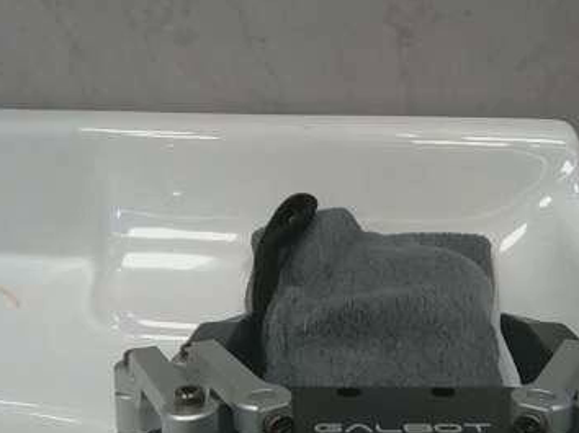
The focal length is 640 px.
Estimate the distance from the camera to the towel @ (x=383, y=304).
About 203 mm

what is distance of the point at (x=419, y=285) to the camera
About 215 mm

How far would I have to move to get from the point at (x=488, y=136) to the towel @ (x=383, y=304) in a straight line?
About 120 mm

Along the viewing direction, how far away is the point at (x=488, y=136)?
About 284 mm

